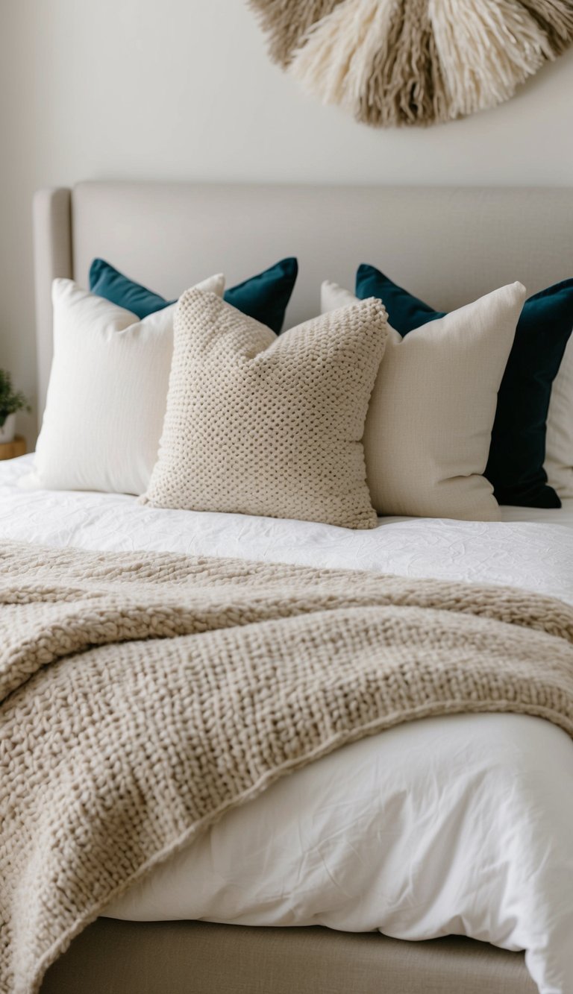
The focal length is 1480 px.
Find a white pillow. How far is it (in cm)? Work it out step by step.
Position in the image: (439, 408)
Opposite edges: (417, 515), (461, 308)
Size in the image = sqrt((461 - 417)^2 + (515 - 308)^2) = 212 px
Actual size: about 43.9 cm
Depth = focal length * actual size / size in the image = 1480 * 43.9 / 212 = 306.5 cm
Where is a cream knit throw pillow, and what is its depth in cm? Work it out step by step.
Position in the image: (270, 414)
Opposite edges: (142, 498), (385, 339)
Size in the image = sqrt((385 - 142)^2 + (498 - 339)^2) = 290 px
Actual size: about 58.6 cm
Depth = focal length * actual size / size in the image = 1480 * 58.6 / 290 = 299.1 cm
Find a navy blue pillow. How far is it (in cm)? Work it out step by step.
Position in the image: (241, 296)
Opposite edges: (89, 288), (289, 294)
Size in the image = sqrt((289 - 89)^2 + (294 - 288)^2) = 200 px
Actual size: about 46.7 cm
Depth = focal length * actual size / size in the image = 1480 * 46.7 / 200 = 345.6 cm
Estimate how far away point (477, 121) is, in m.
3.61
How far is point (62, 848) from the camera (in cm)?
212.7
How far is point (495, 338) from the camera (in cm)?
308.9
